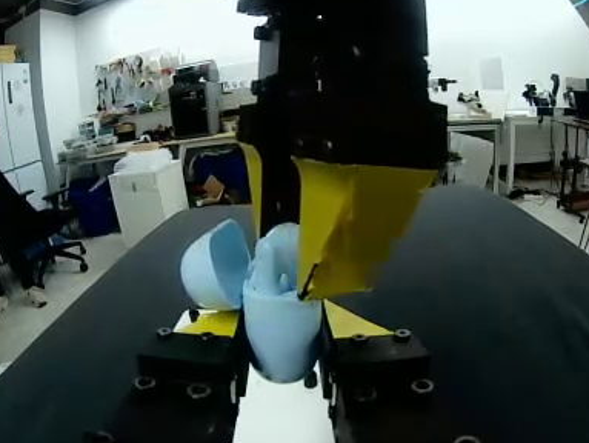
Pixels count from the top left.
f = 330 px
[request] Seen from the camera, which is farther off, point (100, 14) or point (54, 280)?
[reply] point (100, 14)
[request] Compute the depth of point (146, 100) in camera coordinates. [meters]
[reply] 3.02
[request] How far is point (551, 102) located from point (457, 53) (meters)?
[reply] 1.03
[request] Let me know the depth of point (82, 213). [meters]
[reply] 2.60
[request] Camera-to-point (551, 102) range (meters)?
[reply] 2.06
